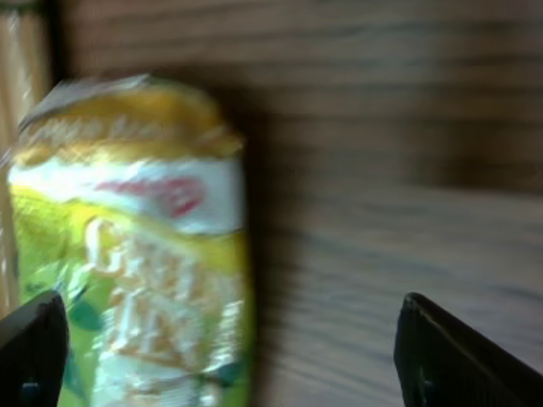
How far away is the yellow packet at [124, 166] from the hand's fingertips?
The gap from the gripper tips to the yellow packet is around 3.9 centimetres.
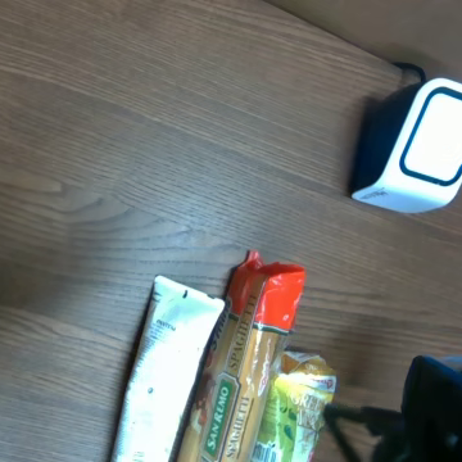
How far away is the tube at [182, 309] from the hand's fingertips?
The gap from the gripper tips to the tube at [182, 309] is around 28.7 centimetres.
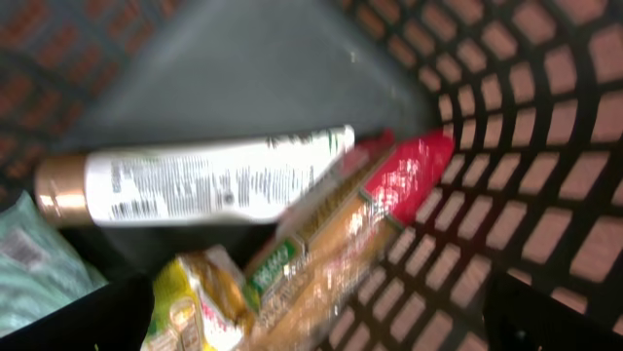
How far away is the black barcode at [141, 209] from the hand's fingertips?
The gap from the gripper tips to the black barcode at [141, 209] is around 15.5 centimetres.
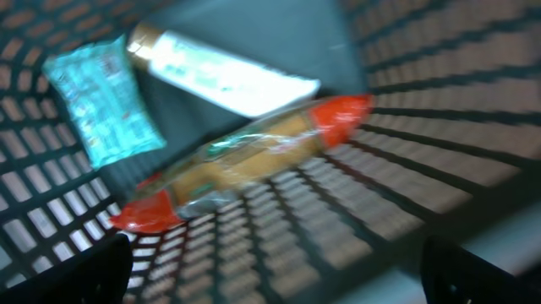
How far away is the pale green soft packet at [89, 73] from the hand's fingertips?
The gap from the gripper tips to the pale green soft packet is around 30.6 centimetres.
